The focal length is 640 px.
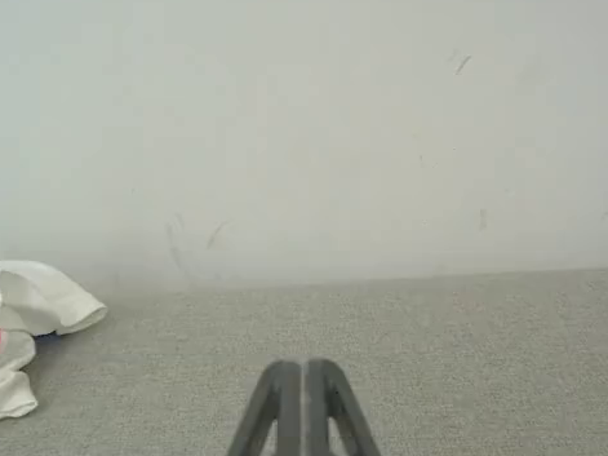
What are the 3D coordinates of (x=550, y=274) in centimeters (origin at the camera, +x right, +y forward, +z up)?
(17.1, 43.8, -3.3)

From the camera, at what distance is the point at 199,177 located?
1.743 ft

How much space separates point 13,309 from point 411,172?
31.7 cm

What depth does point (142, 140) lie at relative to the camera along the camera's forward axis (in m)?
0.52

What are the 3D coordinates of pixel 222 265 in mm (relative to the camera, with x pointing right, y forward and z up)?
(-73, 572, -35)

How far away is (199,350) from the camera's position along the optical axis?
379mm

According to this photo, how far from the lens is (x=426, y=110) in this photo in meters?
0.51

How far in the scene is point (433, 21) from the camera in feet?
1.55

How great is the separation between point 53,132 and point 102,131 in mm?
38

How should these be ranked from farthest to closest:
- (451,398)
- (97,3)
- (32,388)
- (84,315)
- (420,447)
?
(97,3), (84,315), (32,388), (451,398), (420,447)

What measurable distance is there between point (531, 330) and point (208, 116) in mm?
289

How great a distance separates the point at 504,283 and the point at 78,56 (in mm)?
348

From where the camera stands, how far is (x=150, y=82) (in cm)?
49.2

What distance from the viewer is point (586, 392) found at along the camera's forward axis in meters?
0.31

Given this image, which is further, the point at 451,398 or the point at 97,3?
the point at 97,3

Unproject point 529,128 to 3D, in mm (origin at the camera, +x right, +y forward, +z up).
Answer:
(180, 513, 79)

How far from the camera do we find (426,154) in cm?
52.2

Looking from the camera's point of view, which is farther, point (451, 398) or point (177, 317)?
point (177, 317)

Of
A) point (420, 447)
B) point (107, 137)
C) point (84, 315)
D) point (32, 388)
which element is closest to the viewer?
point (420, 447)

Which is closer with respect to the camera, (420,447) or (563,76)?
(420,447)

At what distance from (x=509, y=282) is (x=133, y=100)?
0.31m

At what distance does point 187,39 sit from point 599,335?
0.34 meters

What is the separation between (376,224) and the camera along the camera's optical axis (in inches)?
21.79
